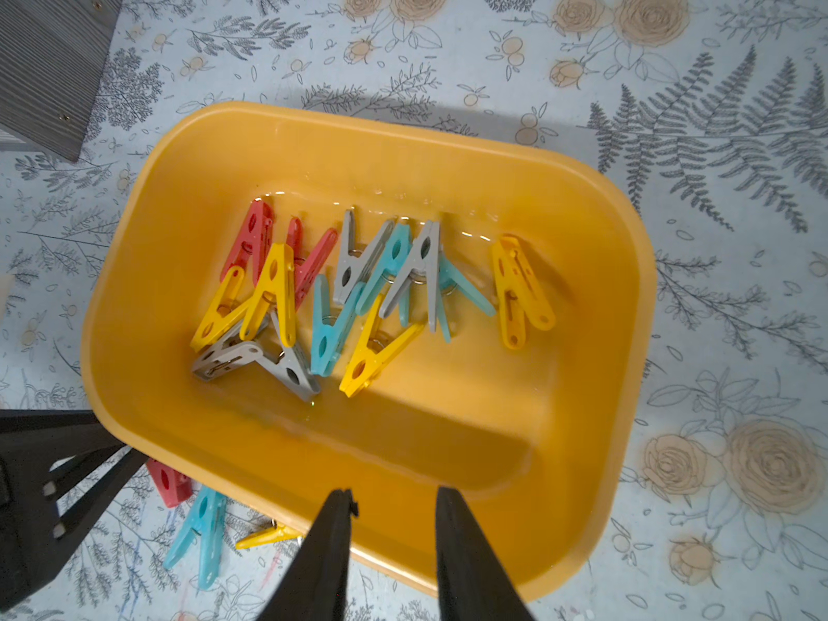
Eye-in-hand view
Looking at the image, the centre-frame yellow-orange plastic tub at column 510, row 427 is positioned relative to the red clothespin at column 253, row 240 in this vertical direction: down.
The correct sideways move for the gripper to line up with the centre-frame yellow-orange plastic tub at column 510, row 427 is to the right.
Horizontal move in the image needed to bring the centre-frame yellow-orange plastic tub at column 510, row 427 to the red clothespin at column 253, row 240: left.
Looking at the image, the centre-frame yellow-orange plastic tub at column 510, row 427 is positioned relative to the yellow clothespin at column 524, row 303 in this vertical direction: down.
In image coordinates, the yellow clothespin at column 524, row 303 lies on the following side of the gripper: right.
